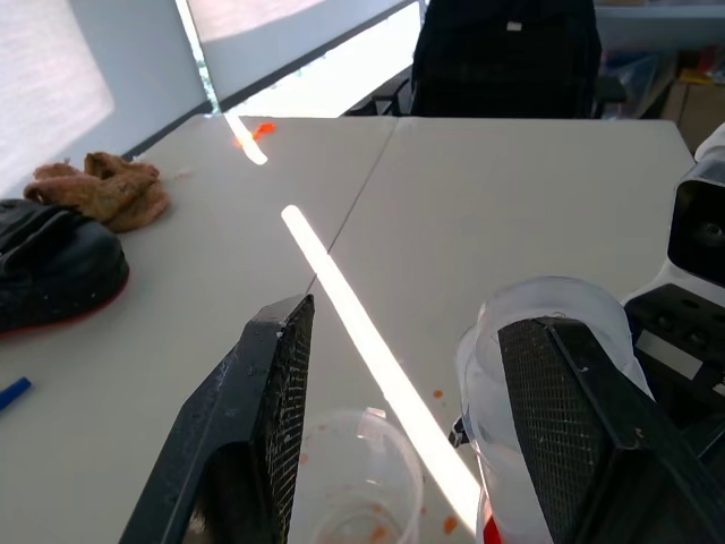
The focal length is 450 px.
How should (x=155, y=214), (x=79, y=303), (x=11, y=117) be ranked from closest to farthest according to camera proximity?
1. (x=79, y=303)
2. (x=155, y=214)
3. (x=11, y=117)

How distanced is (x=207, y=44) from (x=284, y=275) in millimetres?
865

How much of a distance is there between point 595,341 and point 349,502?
0.228 m

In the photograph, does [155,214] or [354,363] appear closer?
[354,363]

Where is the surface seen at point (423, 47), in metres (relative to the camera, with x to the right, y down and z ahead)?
(0.170, -0.641, 1.242)

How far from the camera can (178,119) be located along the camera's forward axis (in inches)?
39.47

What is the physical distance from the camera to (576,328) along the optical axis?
0.080m

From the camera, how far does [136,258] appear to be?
1.629 feet

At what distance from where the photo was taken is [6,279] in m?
0.380

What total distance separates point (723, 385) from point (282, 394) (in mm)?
135

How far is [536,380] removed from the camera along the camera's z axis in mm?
84

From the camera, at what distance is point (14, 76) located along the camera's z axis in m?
0.679

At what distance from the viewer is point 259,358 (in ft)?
0.228

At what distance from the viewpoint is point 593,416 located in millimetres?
63

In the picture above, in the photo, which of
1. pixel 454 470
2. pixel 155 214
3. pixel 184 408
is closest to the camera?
pixel 184 408

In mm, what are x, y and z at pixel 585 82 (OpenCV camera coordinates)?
(587, -510, 1163)

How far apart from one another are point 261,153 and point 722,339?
0.636 metres

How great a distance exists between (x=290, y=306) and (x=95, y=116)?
0.921 m

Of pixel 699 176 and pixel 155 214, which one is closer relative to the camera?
pixel 699 176

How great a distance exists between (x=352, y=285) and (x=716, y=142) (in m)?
0.319

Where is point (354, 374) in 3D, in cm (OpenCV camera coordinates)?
(-0.7, 7.7, 34.7)

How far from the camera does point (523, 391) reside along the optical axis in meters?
0.091
